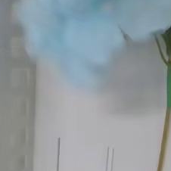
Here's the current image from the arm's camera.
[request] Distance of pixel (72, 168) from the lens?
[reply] 26.9 cm
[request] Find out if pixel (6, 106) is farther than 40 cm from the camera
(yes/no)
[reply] no
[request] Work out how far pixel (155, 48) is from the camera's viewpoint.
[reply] 22.9 cm
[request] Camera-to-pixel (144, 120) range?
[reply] 23.8 cm
